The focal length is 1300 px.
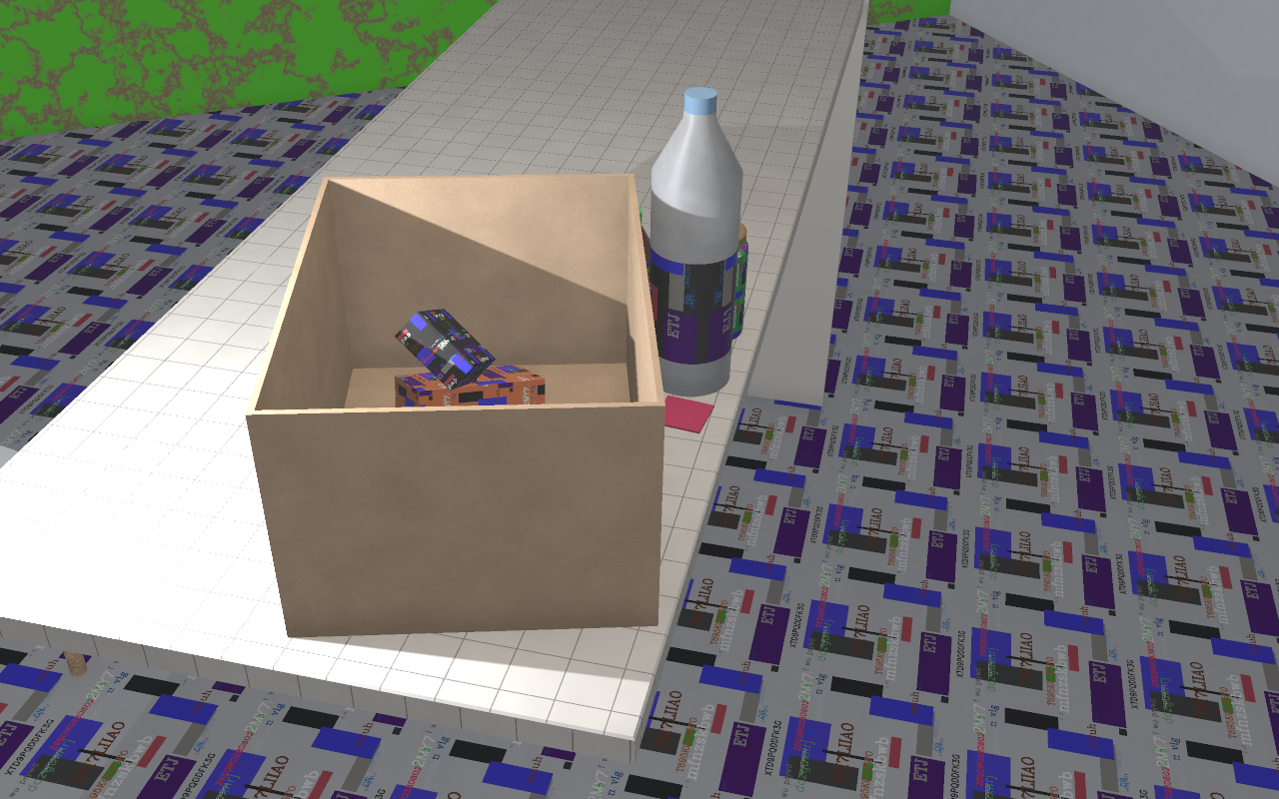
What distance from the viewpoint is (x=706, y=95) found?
3.938 feet

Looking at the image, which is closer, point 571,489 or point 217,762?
point 571,489

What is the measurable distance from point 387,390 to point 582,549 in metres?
0.41

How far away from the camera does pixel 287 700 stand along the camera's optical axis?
2.23 metres

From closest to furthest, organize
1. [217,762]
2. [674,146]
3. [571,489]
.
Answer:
[571,489] → [674,146] → [217,762]

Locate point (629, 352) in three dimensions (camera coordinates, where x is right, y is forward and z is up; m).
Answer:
(-0.011, 1.332, 0.049)

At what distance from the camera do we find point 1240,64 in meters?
4.04

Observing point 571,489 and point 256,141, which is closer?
point 571,489

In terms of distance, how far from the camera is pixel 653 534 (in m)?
1.01

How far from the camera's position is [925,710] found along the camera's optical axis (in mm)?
2231

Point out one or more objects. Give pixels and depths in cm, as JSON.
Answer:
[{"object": "box", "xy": [445, 348], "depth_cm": 110.1}]

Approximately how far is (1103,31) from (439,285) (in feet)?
12.79

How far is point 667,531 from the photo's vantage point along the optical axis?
1.17 meters

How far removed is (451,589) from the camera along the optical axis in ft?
3.38

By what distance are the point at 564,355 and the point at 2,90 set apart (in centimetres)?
344.1

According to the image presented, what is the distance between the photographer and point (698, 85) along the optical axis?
2075mm

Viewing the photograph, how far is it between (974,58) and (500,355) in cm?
401.8

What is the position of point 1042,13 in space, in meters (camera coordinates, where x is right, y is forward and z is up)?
(1.497, 4.828, 1.434)
